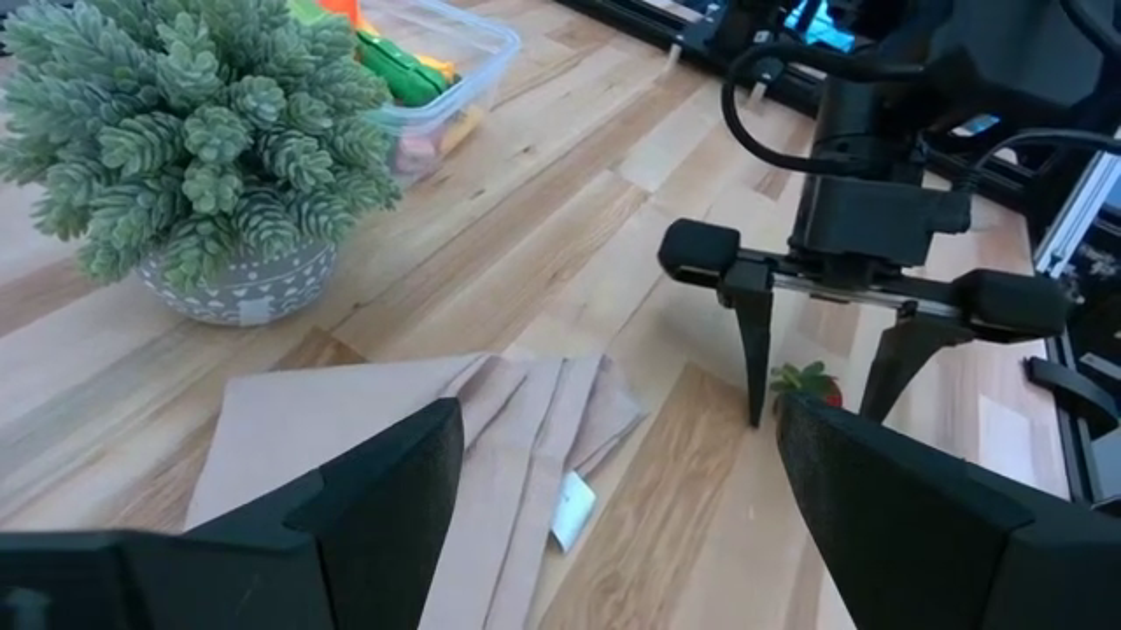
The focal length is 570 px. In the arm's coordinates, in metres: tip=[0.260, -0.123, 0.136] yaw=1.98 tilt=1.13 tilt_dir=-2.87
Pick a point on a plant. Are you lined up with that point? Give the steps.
Plant: at (200, 147)
Where the gripper would land if lowered vertically: below the picture
Offset right in the picture ~ -0.129 m
Offset up in the picture ~ 0.114 m
Picture right, in the arm's axes = (cos(yaw), sin(yaw)) = (cos(1.98), sin(1.98)) = (-0.398, 0.917)
Picture up, in the arm's axes = (-sin(yaw), cos(yaw)) = (-0.917, -0.398)
Move = offset right * picture right + offset up * picture up = -0.129 * (-0.398, 0.917) + 0.114 * (-0.917, -0.398) = (-0.053, -0.164) m
Target = tip + move = (0.260, -0.123) + (-0.053, -0.164) = (0.207, -0.287) m
Length of the move = sqrt((-0.053)**2 + (-0.164)**2) = 0.172 m
Lined up (within 0.02 m)? 0.172 >= 0.02, so no
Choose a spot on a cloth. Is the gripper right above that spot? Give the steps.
Cloth: at (550, 408)
Where the gripper would land if lowered vertically: below the picture
Offset right in the picture ~ 0.019 m
Offset up in the picture ~ 0.092 m
Picture right, in the arm's axes = (cos(yaw), sin(yaw)) = (cos(1.98), sin(1.98)) = (-0.398, 0.917)
Picture up, in the arm's axes = (-sin(yaw), cos(yaw)) = (-0.917, -0.398)
Move = offset right * picture right + offset up * picture up = 0.019 * (-0.398, 0.917) + 0.092 * (-0.917, -0.398) = (-0.092, -0.019) m
Target = tip + move = (0.260, -0.123) + (-0.092, -0.019) = (0.168, -0.142) m
Length of the move = sqrt((-0.092)**2 + (-0.019)**2) = 0.094 m
Lined up (within 0.02 m)? 0.094 >= 0.02, so no
